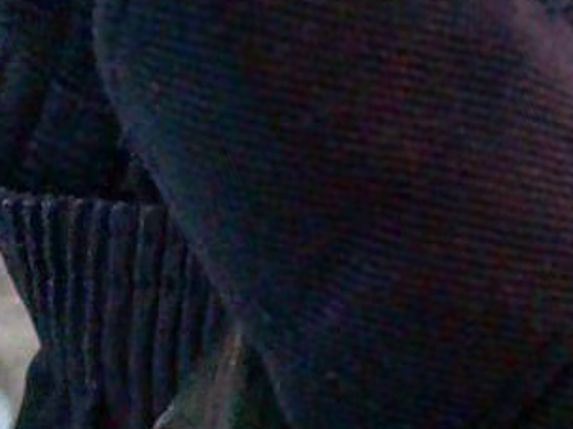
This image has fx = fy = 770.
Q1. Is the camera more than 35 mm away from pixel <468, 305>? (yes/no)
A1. yes

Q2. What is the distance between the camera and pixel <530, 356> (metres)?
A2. 0.053 m

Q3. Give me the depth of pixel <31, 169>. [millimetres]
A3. 110 mm

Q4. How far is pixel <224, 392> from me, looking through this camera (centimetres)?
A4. 6.8 cm

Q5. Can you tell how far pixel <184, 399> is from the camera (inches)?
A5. 2.8 in

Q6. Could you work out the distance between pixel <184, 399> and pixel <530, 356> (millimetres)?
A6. 33 mm

